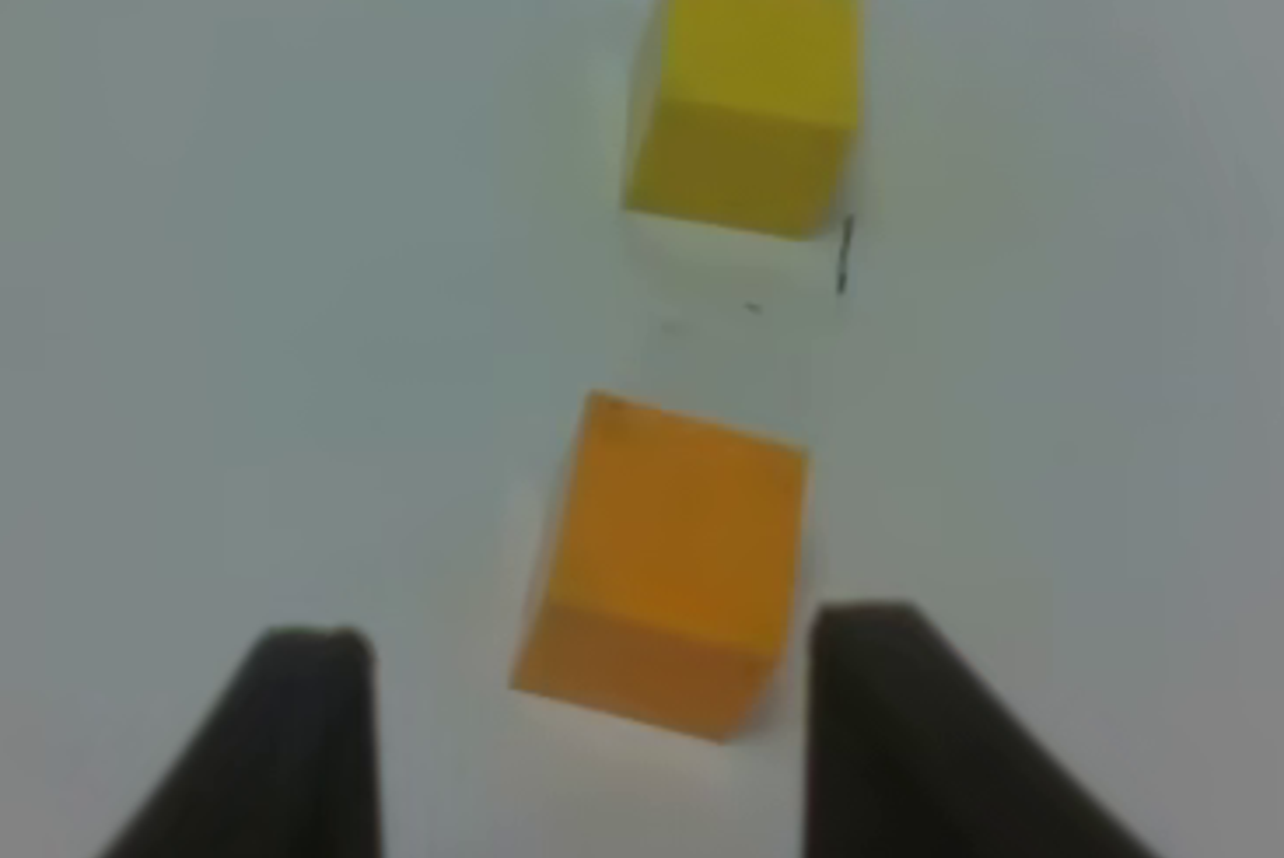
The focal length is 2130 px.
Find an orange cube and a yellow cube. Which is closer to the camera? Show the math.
Orange cube: pixel (666, 558), depth ≈ 35.5 cm
Yellow cube: pixel (746, 82), depth ≈ 41.8 cm
Comparison: 35.5 < 41.8
Answer: orange cube
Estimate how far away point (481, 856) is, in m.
0.358
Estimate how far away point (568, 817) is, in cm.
36.5
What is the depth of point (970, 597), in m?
0.404
